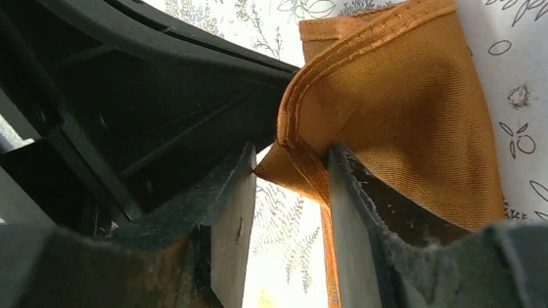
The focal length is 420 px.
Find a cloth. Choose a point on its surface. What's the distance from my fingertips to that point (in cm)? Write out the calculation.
Where the fingertips would meet: pixel (291, 149), depth: about 14.9 cm
Cloth: pixel (383, 95), depth: about 13.4 cm
Ahead = object depth - fingertip depth = 13.4 - 14.9 = -1.5 cm
Right of the fingertips: about 2.9 cm
Down from the fingertips: about -1.9 cm
Straight-line distance = sqrt(ahead^2 + right^2 + down^2) = sqrt((-1.5)^2 + 2.9^2 + (-1.9)^2) = 3.8 cm
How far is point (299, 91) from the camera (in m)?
0.13
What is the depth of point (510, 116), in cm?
12.7
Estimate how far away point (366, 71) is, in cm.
13.1
